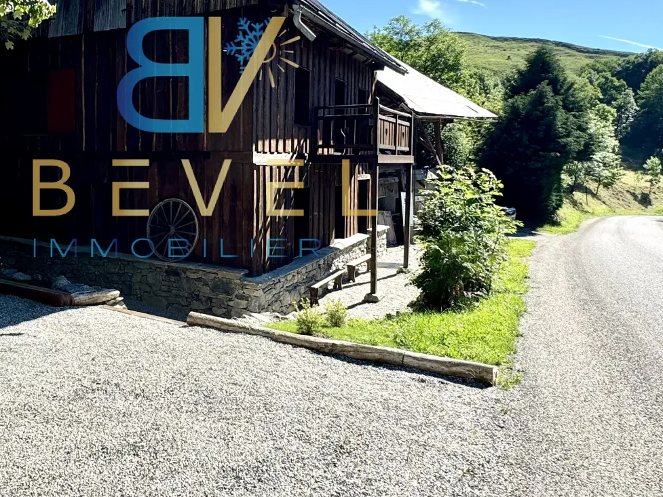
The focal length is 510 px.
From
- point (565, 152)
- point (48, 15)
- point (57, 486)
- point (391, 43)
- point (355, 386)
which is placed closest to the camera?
point (57, 486)

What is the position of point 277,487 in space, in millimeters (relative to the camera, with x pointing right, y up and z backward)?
(-466, -1692, -3981)

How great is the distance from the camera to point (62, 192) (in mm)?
10864

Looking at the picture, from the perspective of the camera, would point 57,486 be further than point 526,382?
No

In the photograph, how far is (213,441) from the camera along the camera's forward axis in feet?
14.6

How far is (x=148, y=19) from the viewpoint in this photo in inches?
372

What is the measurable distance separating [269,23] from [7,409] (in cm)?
800

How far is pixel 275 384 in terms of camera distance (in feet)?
19.1

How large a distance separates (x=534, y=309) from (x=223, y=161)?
20.3 feet

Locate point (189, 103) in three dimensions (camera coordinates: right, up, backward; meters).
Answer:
(-2.91, 2.96, -9.68)

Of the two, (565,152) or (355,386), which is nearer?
(355,386)

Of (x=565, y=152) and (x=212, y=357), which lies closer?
(x=212, y=357)

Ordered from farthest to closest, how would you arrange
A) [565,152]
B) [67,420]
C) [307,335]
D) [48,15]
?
1. [565,152]
2. [48,15]
3. [307,335]
4. [67,420]

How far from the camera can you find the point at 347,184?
14.4m

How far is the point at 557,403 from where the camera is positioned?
20.3 feet

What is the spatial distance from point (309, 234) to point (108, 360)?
7.20 meters

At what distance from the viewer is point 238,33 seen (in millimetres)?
9424

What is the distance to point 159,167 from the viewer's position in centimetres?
1019

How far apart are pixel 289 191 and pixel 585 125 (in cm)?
2775

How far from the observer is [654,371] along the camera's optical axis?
298 inches

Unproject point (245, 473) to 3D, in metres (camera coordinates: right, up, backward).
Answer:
(-0.72, -1.67, -4.09)

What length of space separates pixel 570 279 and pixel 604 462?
9.89m

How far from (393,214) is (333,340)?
13.6 m
